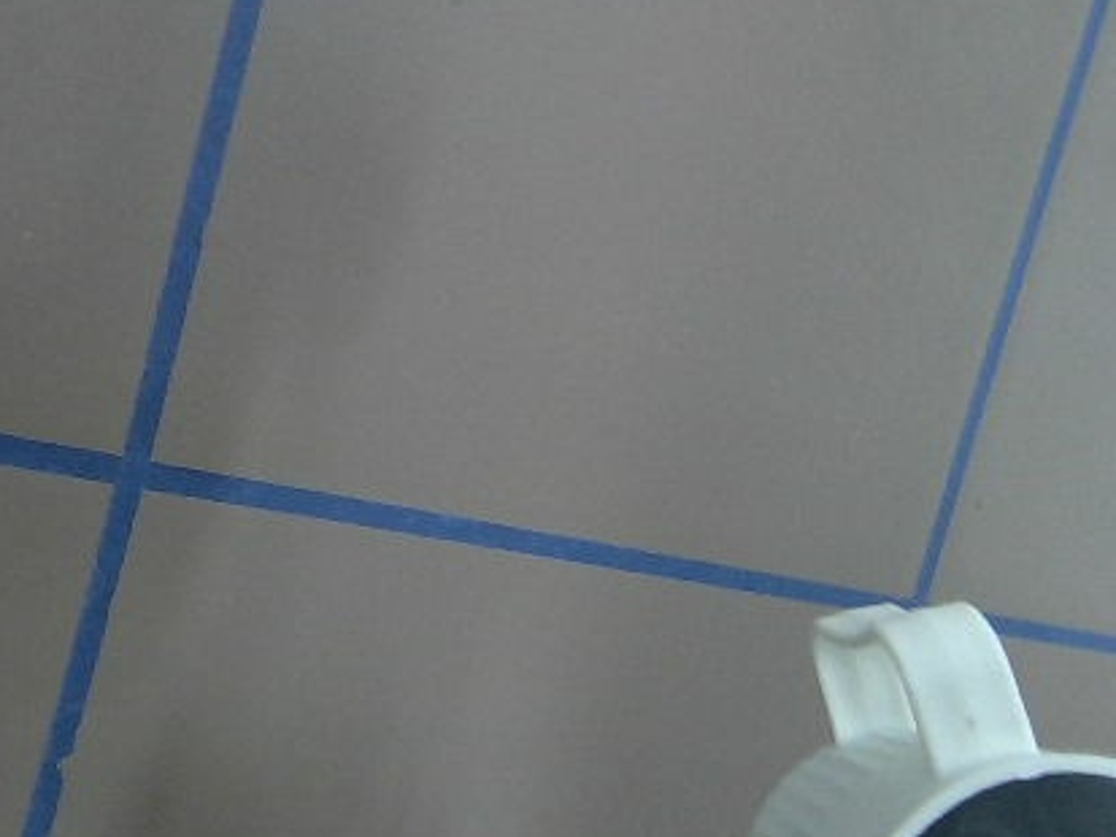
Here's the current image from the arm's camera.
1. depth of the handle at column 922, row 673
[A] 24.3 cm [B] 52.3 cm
[A] 24.3 cm
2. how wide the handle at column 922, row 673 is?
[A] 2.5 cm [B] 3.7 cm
[B] 3.7 cm
